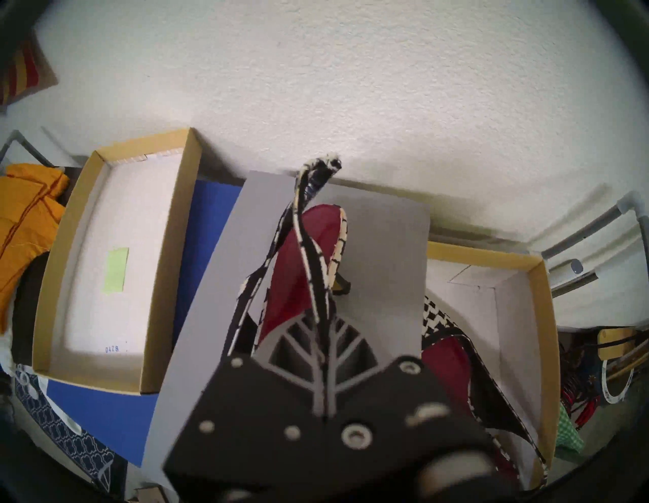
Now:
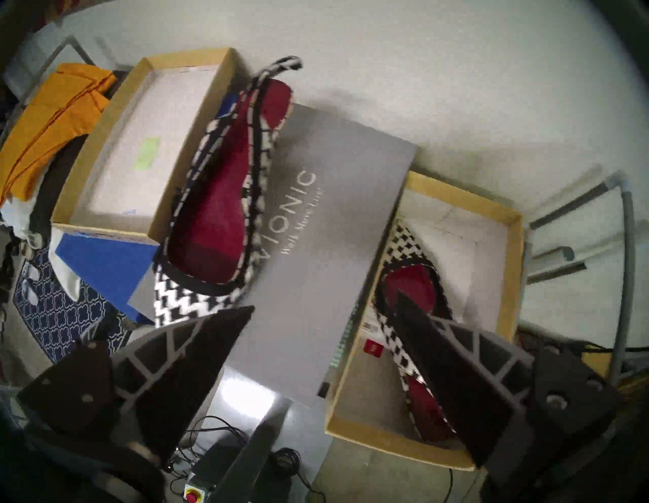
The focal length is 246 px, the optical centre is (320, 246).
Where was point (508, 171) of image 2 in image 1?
[512, 208]
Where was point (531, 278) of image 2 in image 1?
hidden
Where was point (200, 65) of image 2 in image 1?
[159, 151]
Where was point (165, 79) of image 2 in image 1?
[122, 172]
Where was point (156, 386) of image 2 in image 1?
on the gripper
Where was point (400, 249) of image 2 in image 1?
[424, 322]
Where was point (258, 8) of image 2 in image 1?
[216, 81]
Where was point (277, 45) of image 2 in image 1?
[245, 120]
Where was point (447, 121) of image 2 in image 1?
[445, 173]
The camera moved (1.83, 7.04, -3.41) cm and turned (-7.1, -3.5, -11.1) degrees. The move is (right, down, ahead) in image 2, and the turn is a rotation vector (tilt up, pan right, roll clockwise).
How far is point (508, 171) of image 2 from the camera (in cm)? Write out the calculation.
In image 1: (512, 208)
Lens distortion: too large to triangulate
Estimated depth ≈ 30.9 cm
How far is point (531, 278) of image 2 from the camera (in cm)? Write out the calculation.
In image 1: hidden, so can't triangulate
Estimated depth ≈ 47.7 cm
